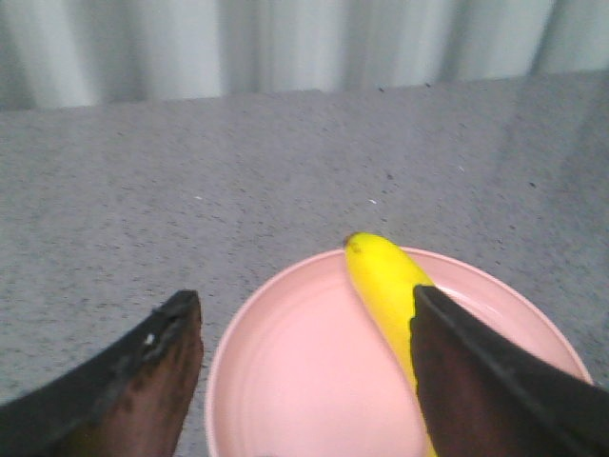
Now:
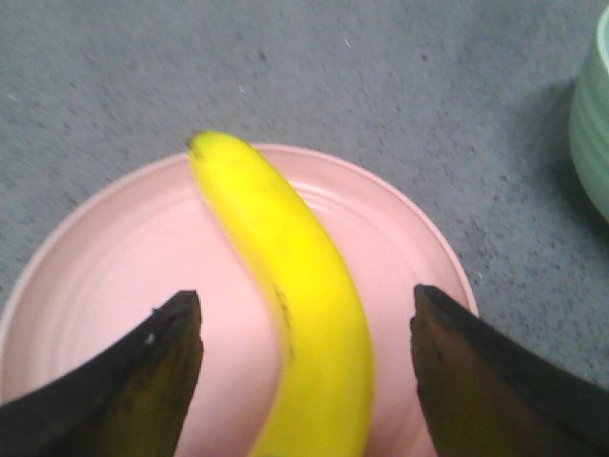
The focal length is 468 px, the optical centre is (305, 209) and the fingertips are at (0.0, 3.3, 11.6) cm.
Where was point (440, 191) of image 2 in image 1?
[556, 303]
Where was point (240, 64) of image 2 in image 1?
[371, 181]
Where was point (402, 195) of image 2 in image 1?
[522, 298]
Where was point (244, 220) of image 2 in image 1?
[397, 303]
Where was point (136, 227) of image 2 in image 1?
[298, 306]
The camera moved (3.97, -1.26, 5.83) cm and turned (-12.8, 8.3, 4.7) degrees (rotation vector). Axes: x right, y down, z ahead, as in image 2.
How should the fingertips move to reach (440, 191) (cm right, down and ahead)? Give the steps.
Match in image 1: (556, 303)
Lens distortion: small, but the point shifts too little to triangulate reliably
Depth by eye ≈ 28.4 cm
Right of the camera = (x − centre x) × depth / focal length = (440 − 305) × 28.4 / 468 = 8.2 cm
Down from the camera = (y − centre y) × depth / focal length = (191 − 209) × 28.4 / 468 = -1.1 cm
From the fingertips = (right, down, depth) − fingertips = (8.2, -1.1, 28.4) − (0.0, 3.3, 11.6) = (8.2, -4.4, 16.8) cm
Between the fingers? no
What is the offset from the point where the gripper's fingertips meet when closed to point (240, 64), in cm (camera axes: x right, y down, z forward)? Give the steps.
Match in image 1: (371, 181)
Lens distortion: small
Without the rotation = (371, 181) rotated by (12.8, -8.3, -4.7) degrees = (297, 71)
Parallax in x = 297 − 240 = 57 px
Pixels from centre = 297 − 305 = -8 px
Depth = (focal length × move right − pixels from centre × move ahead) / parallax = (468 × 3.97 − (-8) × 5.83) / 57 = (1857.96 − (-46.64)) / 57 = 1904.6 / 57 = 33.4 cm
Right of the camera = (x − centre x) × depth / focal length = (240 − 305) × 33.4 / 468 = -4.6 cm
Down from the camera = (y − centre y) × depth / focal length = (64 − 209) × 33.4 / 468 = -10.3 cm
From the fingertips = (right, down, depth) − fingertips = (-4.6, -10.3, 33.4) − (0.0, 3.3, 11.6) = (-4.6, -13.6, 21.8) cm
Between the fingers? no
